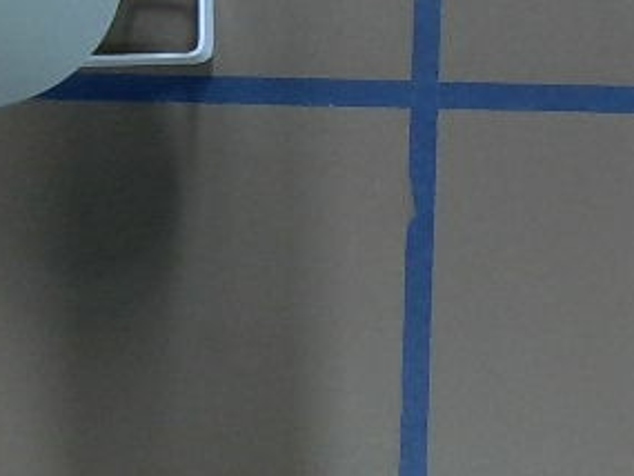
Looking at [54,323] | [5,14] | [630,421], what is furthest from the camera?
[54,323]

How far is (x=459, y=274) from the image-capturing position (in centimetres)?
36.2

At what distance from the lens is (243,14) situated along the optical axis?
366mm

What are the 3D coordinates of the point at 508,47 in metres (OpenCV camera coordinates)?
(0.067, -0.067, 0.356)

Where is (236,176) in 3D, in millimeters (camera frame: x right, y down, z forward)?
(-28, -22, 371)

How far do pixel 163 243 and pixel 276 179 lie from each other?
0.046m

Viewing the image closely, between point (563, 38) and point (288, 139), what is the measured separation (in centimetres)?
10.4

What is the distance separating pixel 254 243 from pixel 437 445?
9.6 cm

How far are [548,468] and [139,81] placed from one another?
19.8 cm

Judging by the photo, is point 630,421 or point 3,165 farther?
point 3,165

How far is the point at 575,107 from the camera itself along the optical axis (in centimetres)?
35.4

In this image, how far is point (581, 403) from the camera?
1.173ft

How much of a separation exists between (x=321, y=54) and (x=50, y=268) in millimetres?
121

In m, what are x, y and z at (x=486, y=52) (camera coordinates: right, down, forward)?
(0.059, -0.066, 0.357)

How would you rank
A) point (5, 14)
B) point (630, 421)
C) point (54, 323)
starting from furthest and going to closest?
1. point (54, 323)
2. point (630, 421)
3. point (5, 14)

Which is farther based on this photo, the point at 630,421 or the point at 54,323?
the point at 54,323

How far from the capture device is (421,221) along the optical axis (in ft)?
1.191

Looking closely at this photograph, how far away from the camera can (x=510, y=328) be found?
0.360 metres

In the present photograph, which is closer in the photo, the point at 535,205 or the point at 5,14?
the point at 5,14

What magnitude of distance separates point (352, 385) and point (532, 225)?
8.5 centimetres

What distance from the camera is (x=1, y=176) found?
381 millimetres

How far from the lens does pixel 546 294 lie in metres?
0.358

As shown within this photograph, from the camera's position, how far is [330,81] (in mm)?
365
